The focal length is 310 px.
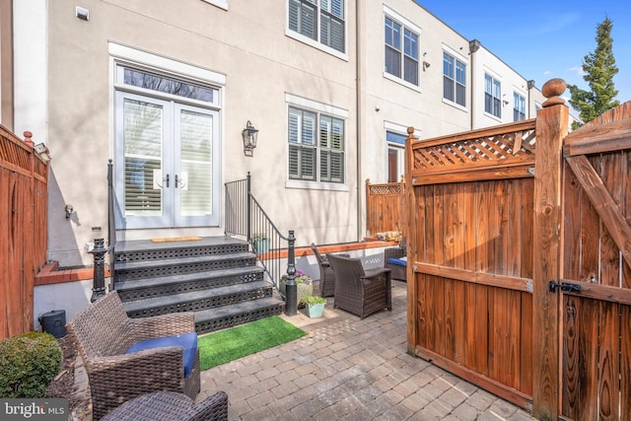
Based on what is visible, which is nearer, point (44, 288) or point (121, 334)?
point (121, 334)

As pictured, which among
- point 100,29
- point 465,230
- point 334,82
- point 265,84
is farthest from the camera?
point 334,82

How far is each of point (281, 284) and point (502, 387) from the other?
3.30m

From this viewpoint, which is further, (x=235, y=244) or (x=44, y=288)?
(x=235, y=244)

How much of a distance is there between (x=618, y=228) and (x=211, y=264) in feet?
15.1

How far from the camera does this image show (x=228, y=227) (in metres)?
6.03

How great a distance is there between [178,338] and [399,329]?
2.82 meters

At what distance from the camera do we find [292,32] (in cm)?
688

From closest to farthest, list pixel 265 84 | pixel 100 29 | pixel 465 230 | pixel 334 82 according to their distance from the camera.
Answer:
pixel 465 230
pixel 100 29
pixel 265 84
pixel 334 82

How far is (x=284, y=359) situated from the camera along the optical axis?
3.36 m

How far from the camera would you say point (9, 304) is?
279cm

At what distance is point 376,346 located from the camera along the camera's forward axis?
3674 mm

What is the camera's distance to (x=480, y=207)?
2.88 m

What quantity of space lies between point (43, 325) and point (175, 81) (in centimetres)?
418

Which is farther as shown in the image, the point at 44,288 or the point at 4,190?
the point at 44,288

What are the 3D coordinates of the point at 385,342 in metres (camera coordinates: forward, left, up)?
(3.78, -0.87, -1.63)

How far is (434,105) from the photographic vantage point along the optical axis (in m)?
10.7

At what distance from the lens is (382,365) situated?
10.6 feet

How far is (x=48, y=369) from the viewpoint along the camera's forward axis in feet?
7.89

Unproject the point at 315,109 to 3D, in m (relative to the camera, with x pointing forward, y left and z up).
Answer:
(7.33, 0.01, 2.41)

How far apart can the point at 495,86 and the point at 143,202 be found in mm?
14751

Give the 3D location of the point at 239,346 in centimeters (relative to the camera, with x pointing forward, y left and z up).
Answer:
(362, 90, -161)

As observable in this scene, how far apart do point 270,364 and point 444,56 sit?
38.6 ft
